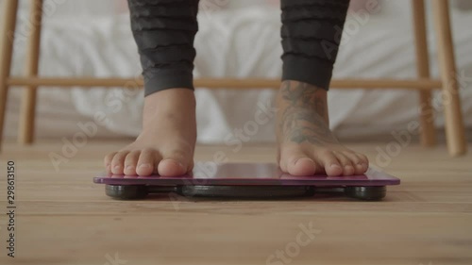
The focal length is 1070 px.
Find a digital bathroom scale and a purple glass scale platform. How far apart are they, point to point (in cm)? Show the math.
Digital bathroom scale: at (246, 182), depth ~ 104.1 cm
Purple glass scale platform: at (252, 176), depth ~ 106.4 cm
Difference across the image ~ 0.7 cm
Depth difference = 106.4 - 104.1 = 2.3 cm
Straight-line distance = sqrt(difference across the image**2 + depth difference**2) = sqrt(0.7**2 + 2.3**2) = 2.4 cm
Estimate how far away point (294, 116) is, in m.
1.174
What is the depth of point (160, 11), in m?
1.163
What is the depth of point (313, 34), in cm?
117.7
